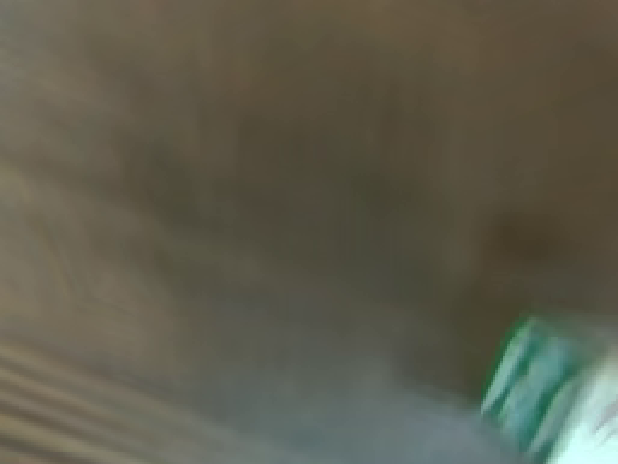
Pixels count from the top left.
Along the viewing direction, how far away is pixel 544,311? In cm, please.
20.3 centimetres
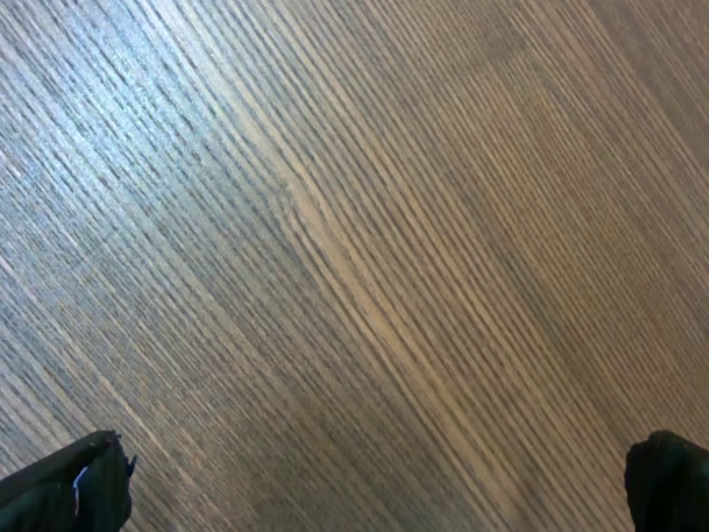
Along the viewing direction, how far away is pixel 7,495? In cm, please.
7.1 centimetres
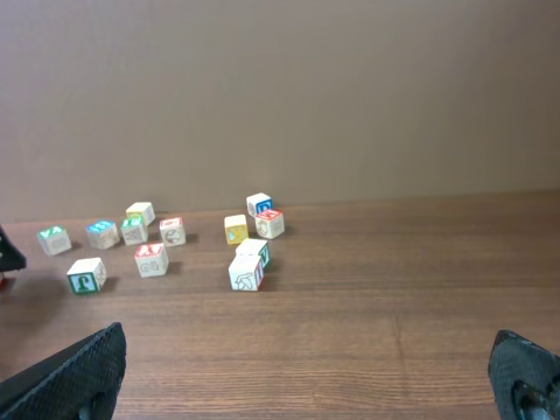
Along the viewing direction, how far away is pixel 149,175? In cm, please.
64.2 centimetres
